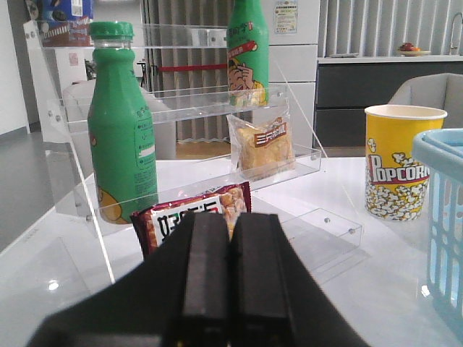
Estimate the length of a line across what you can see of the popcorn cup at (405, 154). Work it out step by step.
Physical size ~ 19.5 cm
Edges: (405, 105), (405, 220)
Size in the image = 220 - 105 = 115 px
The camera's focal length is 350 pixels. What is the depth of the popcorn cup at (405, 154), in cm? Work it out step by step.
Depth = focal length * physical size / size in the image = 350 * 19.5 / 115 = 59.3 cm
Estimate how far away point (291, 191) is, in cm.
72.9
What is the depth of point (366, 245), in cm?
52.4
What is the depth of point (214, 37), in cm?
55.9
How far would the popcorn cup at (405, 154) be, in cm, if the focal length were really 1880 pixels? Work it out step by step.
Depth = focal length * physical size / size in the image = 1880 * 19.5 / 115 = 318.8 cm
